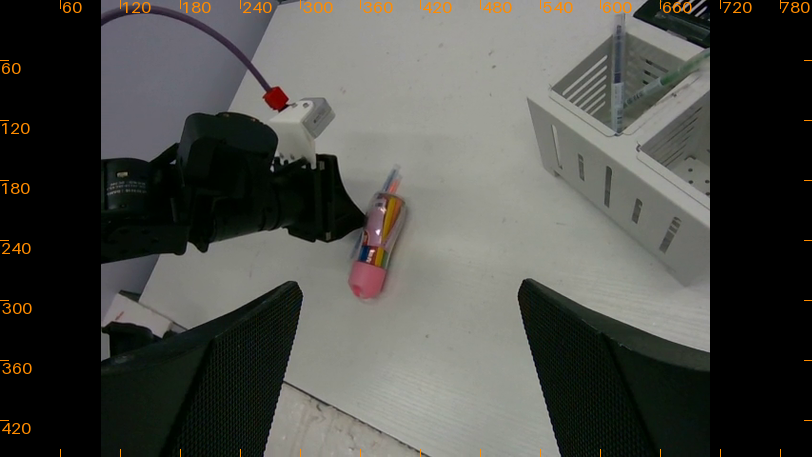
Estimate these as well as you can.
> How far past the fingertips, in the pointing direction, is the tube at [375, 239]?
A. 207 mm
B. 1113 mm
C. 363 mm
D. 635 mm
A
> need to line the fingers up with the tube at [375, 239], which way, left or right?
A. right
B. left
B
